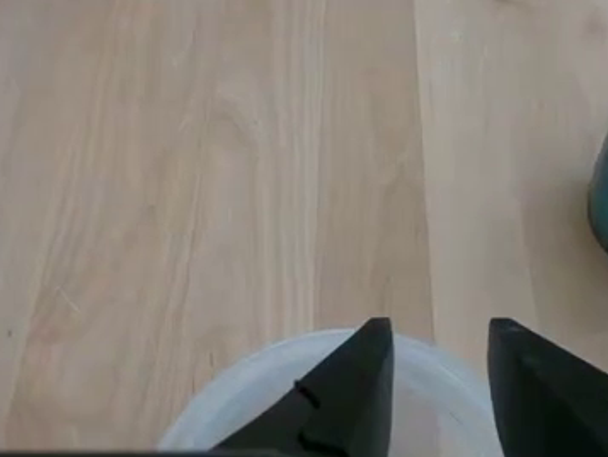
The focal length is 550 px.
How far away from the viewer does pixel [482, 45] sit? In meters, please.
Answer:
0.284 m
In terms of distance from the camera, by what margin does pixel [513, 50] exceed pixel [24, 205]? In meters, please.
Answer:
0.077 m
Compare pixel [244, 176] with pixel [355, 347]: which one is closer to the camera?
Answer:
pixel [355, 347]
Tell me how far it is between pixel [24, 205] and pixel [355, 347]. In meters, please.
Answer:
0.162 m
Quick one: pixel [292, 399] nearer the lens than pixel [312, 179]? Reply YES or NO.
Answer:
YES
